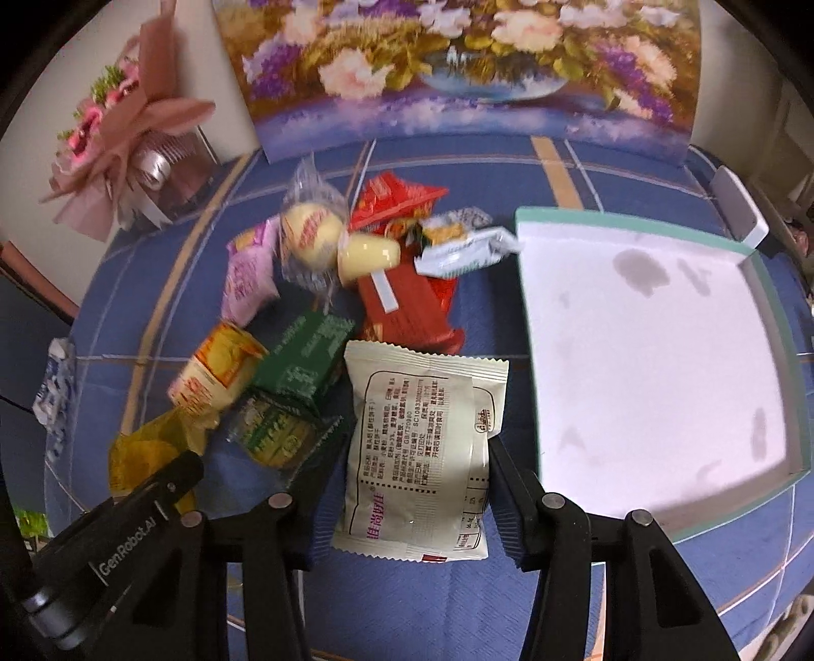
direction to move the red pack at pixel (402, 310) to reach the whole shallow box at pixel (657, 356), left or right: right
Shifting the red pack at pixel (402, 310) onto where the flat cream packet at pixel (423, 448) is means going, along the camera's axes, 0.3 in to the right, 2.2 in down and 2.9 in back.
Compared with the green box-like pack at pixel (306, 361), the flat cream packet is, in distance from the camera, closer.
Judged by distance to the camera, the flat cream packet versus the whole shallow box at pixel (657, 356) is closer.
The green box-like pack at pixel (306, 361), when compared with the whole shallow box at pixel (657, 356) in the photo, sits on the left.
